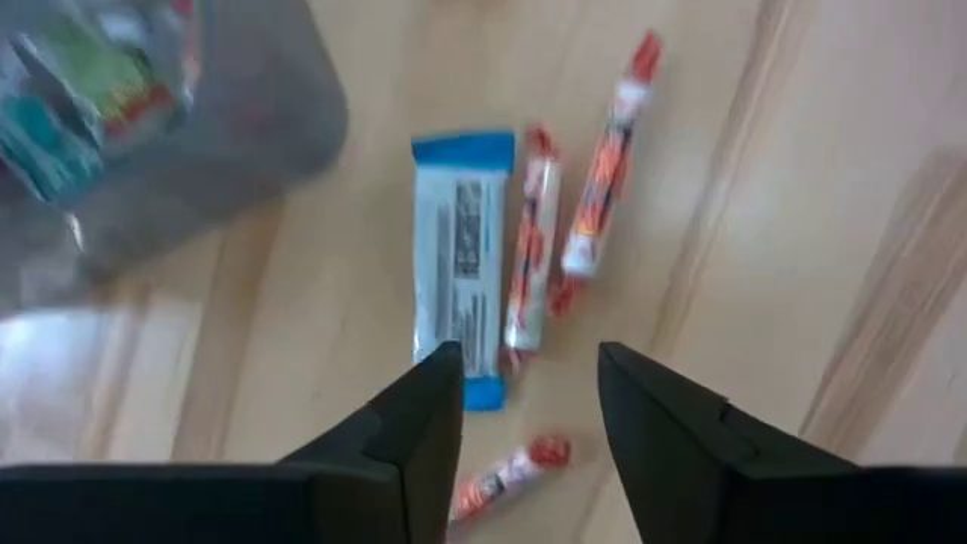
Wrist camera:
Query: The blue packet right of the gripper?
(1) Yes
(2) No
Result: 2
Query: How far ahead of the fingertips, along the approach axis, is the blue packet?
(1) 3 centimeters
(2) 5 centimeters
Result: 2
